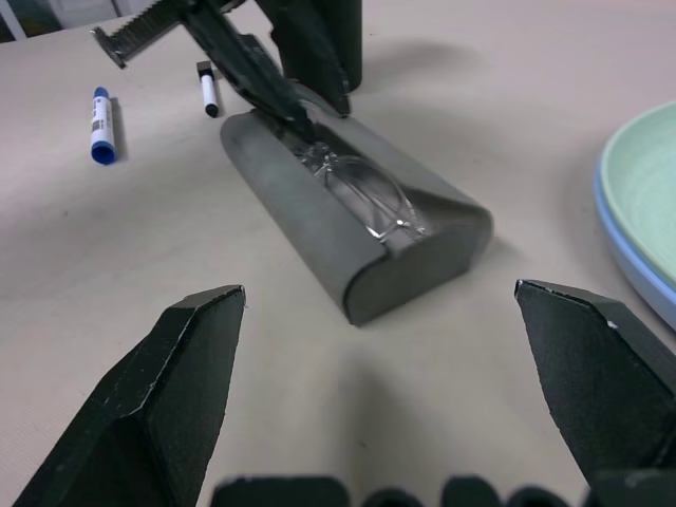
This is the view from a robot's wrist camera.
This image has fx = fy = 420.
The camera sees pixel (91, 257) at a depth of 19.2 cm.
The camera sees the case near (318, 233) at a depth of 15.1 cm.
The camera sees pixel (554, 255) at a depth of 16.2 cm.
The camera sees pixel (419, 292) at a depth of 15.5 cm.
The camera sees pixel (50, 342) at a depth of 15.9 cm.
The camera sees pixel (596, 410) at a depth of 7.2 cm.
